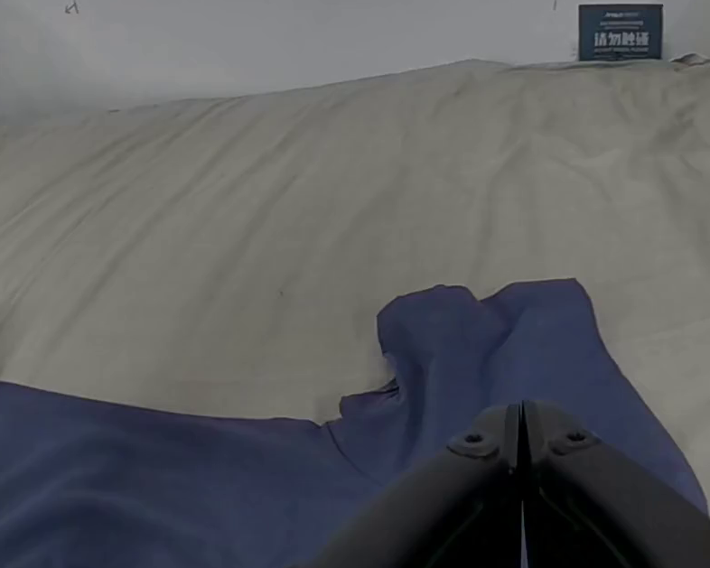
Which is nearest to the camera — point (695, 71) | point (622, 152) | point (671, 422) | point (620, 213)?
point (671, 422)

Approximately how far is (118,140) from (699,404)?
995 mm

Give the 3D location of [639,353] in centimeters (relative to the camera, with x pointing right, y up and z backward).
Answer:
(19.2, -5.5, -31.7)

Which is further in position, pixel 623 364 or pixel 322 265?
pixel 322 265

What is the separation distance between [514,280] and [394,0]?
29.48 inches

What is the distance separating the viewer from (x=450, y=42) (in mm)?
937

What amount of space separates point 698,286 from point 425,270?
0.758 feet

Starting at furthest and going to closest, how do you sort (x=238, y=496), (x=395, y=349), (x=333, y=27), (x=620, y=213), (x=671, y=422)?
(x=333, y=27) → (x=620, y=213) → (x=395, y=349) → (x=238, y=496) → (x=671, y=422)

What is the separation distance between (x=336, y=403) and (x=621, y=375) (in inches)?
7.63

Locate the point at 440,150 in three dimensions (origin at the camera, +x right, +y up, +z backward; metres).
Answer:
(0.104, 0.167, -0.624)

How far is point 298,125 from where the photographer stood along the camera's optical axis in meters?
0.80

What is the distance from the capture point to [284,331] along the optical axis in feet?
1.41

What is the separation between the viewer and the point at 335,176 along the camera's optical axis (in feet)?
2.04

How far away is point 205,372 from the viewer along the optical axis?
41.2 cm

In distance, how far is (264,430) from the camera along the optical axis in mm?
353

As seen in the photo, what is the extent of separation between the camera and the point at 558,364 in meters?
0.32

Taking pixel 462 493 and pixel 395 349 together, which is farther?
pixel 395 349

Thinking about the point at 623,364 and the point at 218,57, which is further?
the point at 218,57

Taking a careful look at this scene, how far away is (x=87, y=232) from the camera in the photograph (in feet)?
2.09

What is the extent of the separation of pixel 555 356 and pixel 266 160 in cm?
50.8

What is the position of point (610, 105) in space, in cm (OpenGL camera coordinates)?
(35.7, 25.3, -63.4)

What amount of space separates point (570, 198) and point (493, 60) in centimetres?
56.1

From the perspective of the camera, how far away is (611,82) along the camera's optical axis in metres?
0.71
